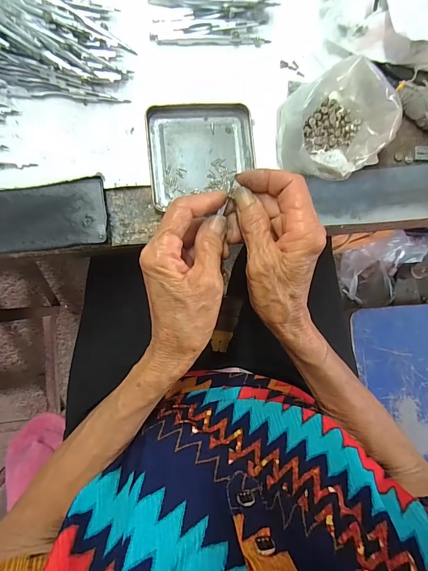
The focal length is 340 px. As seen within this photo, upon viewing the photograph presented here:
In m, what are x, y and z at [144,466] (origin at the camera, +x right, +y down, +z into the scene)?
(-0.049, 0.128, 0.239)

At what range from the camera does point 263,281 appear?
0.754 feet

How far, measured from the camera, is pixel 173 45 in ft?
1.04

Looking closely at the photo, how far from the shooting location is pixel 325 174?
0.32 m

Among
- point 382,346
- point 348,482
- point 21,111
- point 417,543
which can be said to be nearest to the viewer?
point 417,543

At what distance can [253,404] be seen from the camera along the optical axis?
298mm

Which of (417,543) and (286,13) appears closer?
(417,543)

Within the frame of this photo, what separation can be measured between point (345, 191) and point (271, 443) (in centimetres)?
24.0

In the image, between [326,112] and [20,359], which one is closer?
[326,112]

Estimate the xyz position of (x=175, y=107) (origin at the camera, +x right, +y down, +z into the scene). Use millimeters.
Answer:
(-35, -162, 307)

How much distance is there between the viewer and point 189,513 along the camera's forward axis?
20.7 centimetres

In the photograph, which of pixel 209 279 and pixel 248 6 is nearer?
pixel 209 279

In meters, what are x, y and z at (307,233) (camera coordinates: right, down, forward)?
(0.062, -0.035, 0.223)

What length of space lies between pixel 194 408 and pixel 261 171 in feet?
0.70

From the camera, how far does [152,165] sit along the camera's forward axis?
0.998ft

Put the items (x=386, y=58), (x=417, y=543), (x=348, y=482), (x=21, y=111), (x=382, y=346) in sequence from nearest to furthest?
(x=417, y=543)
(x=348, y=482)
(x=21, y=111)
(x=386, y=58)
(x=382, y=346)

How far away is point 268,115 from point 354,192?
0.369 ft

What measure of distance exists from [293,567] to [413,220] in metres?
0.31

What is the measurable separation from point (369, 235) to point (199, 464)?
70.2 cm

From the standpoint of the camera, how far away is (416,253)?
1022 millimetres

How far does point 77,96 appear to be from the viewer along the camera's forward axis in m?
0.30

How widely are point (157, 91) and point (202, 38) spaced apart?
69 mm

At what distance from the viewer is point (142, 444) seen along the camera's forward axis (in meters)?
0.26
